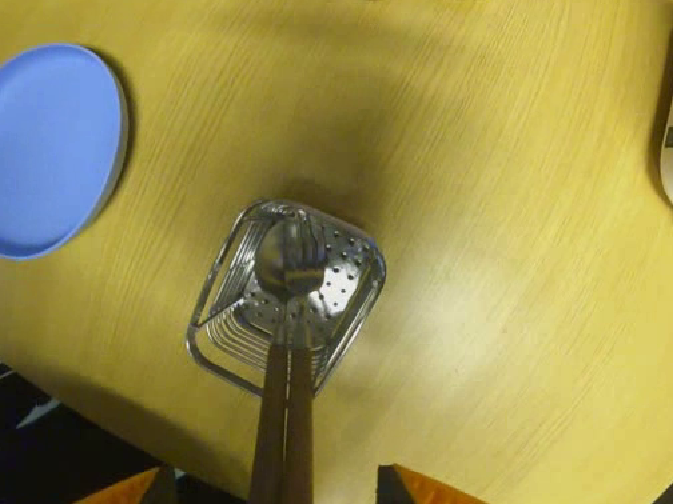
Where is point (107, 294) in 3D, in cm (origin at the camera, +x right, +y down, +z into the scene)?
(-19.0, 3.6, 32.8)

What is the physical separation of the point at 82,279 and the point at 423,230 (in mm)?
281

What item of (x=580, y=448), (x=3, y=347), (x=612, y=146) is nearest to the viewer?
(x=612, y=146)

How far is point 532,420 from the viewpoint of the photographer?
0.308 meters

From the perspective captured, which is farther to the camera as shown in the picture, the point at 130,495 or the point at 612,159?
the point at 612,159

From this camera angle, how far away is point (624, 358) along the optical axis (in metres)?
0.294

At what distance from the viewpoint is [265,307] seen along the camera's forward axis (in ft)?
0.894

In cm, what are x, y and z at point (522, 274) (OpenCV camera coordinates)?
(13.5, 1.4, 29.6)

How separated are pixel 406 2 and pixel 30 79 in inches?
12.72

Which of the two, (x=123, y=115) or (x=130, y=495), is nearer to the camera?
(x=130, y=495)

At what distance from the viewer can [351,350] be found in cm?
31.4

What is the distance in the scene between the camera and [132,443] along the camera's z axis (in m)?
0.346

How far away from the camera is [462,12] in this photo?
10.76 inches

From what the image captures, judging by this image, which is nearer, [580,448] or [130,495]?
[130,495]

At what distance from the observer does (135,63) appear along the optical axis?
30.1 cm

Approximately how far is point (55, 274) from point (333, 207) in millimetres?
252

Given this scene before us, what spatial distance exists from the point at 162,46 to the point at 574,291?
38.3 centimetres

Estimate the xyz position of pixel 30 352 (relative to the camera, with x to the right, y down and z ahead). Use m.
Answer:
(-0.302, 0.106, 0.345)

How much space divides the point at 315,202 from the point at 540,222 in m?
0.161

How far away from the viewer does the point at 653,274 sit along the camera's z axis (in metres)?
0.283

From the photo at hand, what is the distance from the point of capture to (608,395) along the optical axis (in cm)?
29.9

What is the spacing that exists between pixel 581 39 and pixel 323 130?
0.229m

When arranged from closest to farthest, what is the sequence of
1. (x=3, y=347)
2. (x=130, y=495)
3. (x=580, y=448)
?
1. (x=130, y=495)
2. (x=580, y=448)
3. (x=3, y=347)
